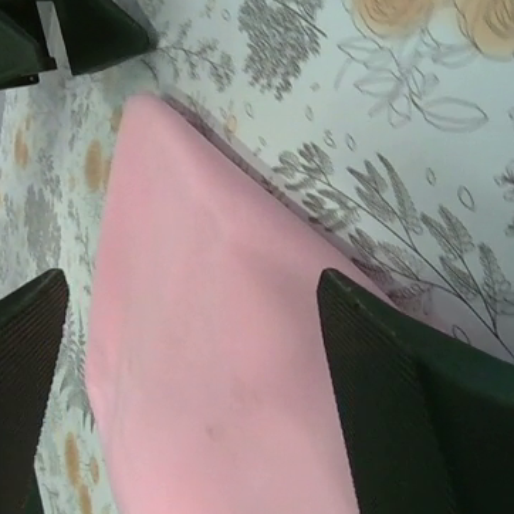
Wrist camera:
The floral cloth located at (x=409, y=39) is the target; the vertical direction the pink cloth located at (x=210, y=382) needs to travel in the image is up.
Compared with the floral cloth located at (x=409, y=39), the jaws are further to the left in the image.
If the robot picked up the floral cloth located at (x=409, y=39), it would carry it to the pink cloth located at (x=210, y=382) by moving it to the left in the frame.
